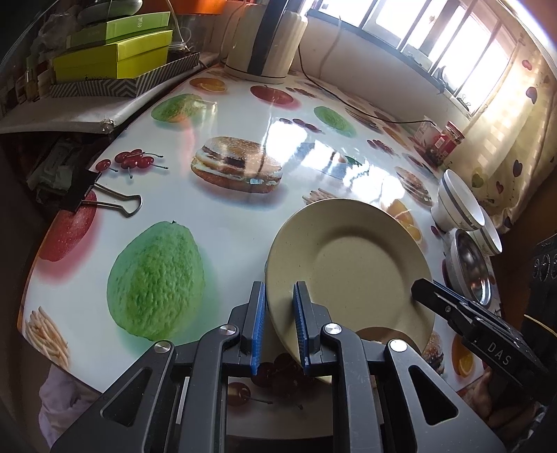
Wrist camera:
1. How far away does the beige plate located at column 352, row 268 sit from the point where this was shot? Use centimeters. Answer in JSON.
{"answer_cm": 15.2}
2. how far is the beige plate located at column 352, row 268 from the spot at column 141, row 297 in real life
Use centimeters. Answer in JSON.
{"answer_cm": 15.3}
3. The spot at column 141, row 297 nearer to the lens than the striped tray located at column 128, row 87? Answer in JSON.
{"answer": true}
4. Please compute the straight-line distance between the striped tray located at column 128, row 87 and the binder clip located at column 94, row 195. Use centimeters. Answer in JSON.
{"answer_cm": 21.9}
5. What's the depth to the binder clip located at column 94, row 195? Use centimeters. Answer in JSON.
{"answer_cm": 14.1}
